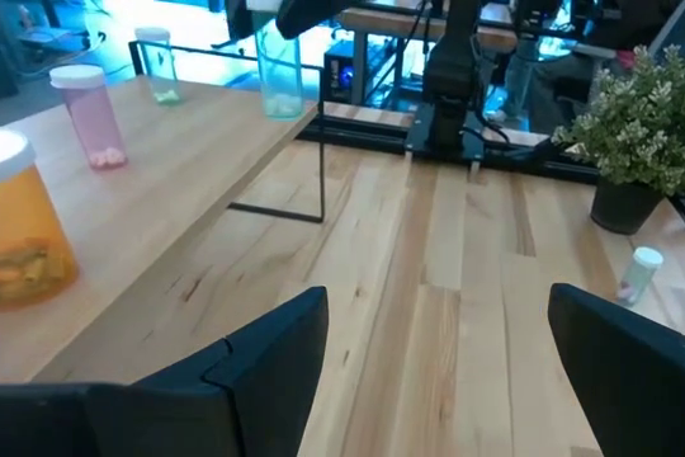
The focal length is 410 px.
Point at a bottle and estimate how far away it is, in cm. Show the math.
Location: (34, 268)
Opposite edges: (34, 152), (34, 302)
Size in pixels = 302 - 152 = 150 px
Actual size ≈ 6.5 cm
Depth = focal length × actual size / size in pixels = 410 × 6.5 / 150 = 17.8 cm
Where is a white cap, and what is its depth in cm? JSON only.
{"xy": [12, 151], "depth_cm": 15.8}
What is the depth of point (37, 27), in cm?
324.9
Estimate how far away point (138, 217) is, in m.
0.24
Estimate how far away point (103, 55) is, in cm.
331.4
